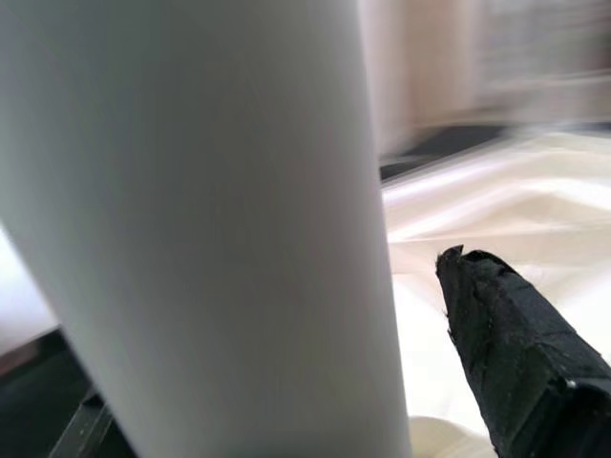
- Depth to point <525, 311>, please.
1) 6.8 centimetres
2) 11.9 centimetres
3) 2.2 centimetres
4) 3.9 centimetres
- 1
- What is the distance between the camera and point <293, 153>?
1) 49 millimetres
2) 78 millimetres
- 1
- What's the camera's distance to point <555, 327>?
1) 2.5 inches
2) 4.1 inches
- 1
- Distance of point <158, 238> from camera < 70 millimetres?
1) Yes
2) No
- 1
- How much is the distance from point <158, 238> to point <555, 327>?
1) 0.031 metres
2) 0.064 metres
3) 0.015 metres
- 2
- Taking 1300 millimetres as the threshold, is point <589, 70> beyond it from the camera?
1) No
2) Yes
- 1
